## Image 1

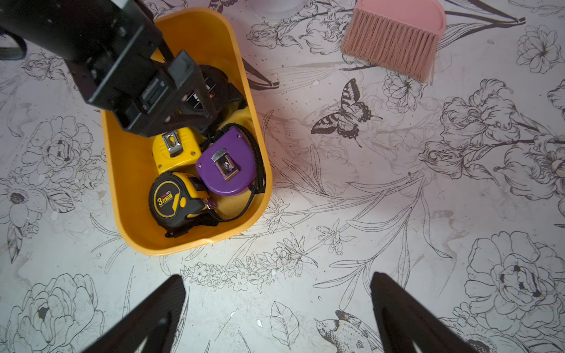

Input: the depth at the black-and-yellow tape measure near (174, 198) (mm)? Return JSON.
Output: {"answer_mm": 222}
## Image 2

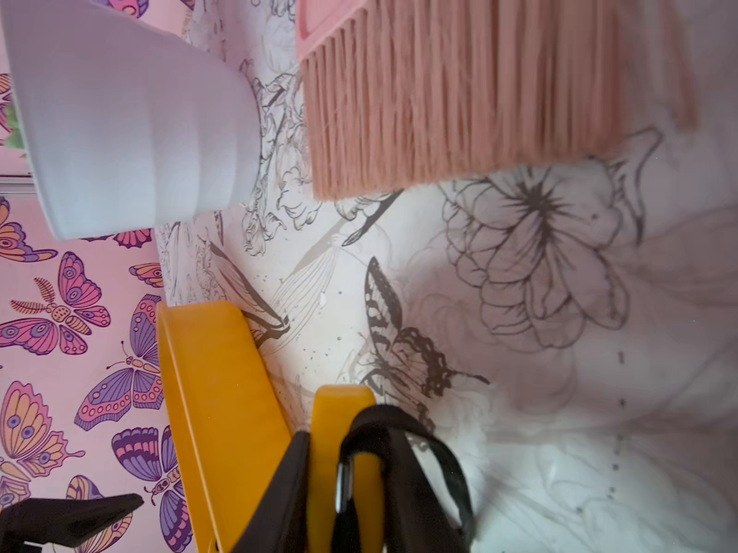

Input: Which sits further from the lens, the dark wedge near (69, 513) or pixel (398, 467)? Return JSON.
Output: {"answer": "dark wedge near (69, 513)"}
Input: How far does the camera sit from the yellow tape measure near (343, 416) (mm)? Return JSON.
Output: {"answer_mm": 86}
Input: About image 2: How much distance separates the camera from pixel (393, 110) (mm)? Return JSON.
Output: {"answer_mm": 107}
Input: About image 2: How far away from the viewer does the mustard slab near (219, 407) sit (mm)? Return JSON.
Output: {"answer_mm": 211}
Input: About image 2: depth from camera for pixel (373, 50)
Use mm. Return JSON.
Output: {"answer_mm": 109}
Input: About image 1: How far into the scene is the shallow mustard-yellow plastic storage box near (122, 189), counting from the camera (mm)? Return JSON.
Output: {"answer_mm": 209}
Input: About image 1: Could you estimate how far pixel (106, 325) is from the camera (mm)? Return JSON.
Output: {"answer_mm": 247}
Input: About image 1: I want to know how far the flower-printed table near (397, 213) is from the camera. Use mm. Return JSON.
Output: {"answer_mm": 239}
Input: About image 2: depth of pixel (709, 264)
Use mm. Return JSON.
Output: {"answer_mm": 67}
